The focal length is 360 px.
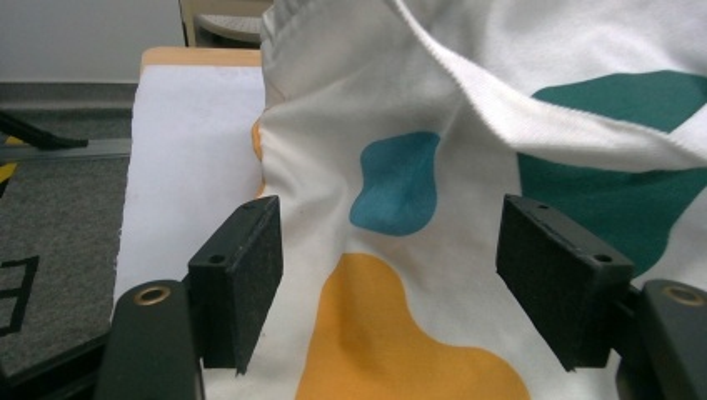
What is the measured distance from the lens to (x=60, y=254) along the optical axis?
2.878ft

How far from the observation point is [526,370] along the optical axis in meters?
0.166

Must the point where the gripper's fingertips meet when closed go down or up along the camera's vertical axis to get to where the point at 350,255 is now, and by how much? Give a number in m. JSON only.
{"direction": "down", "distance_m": 0.022}

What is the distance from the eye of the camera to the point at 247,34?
174.7cm

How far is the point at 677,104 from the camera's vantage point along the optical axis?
144 millimetres

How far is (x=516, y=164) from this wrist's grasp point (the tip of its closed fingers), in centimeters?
6.4

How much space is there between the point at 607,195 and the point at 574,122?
52 mm

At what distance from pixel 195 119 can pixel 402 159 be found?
22.7 cm

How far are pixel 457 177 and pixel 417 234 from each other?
0.109 ft

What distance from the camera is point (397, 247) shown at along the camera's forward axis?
6.98 inches

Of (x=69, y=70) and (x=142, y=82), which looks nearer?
(x=142, y=82)

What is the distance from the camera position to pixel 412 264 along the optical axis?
17.8 centimetres

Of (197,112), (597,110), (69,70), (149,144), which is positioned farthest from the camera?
(69,70)

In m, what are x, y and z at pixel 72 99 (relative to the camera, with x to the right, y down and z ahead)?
(-0.997, -0.358, 1.269)

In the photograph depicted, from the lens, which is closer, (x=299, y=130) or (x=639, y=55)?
(x=639, y=55)

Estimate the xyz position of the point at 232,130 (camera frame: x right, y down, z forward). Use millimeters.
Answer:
(-108, -62, 322)

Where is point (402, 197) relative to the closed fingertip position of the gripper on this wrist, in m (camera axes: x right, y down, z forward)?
(0.014, -0.009, 0.060)

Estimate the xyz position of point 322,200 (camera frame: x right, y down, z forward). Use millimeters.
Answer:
(-19, 0, 220)

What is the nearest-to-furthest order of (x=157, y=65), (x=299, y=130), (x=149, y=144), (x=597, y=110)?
(x=597, y=110) < (x=299, y=130) < (x=149, y=144) < (x=157, y=65)

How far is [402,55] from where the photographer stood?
186 millimetres

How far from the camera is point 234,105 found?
1.157ft

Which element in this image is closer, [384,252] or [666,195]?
[666,195]

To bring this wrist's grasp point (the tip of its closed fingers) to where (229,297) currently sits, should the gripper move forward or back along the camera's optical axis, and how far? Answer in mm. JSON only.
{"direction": "back", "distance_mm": 44}

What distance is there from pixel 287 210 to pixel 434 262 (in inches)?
3.64

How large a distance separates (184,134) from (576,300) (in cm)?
31.1

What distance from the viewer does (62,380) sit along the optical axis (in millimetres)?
60

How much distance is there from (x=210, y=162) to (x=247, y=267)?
9.21 inches
